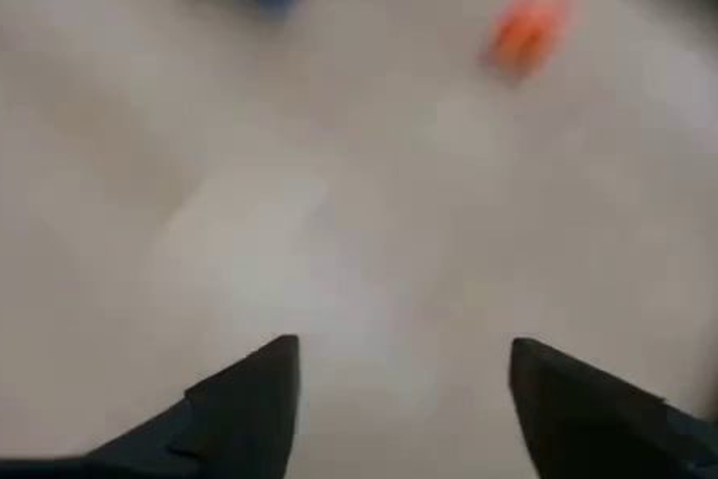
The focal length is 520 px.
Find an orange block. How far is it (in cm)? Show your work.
Location: (528, 32)
Endpoints: (505, 13), (557, 39)
Apparent size = √((557 − 505)² + (39 − 13)²) = 58 px
True size ≈ 3.7 cm
Depth = focal length × true size / apparent size = 520 × 3.7 / 58 = 33.2 cm
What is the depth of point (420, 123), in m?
0.293
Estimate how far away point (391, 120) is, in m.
0.291
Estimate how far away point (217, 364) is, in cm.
24.4
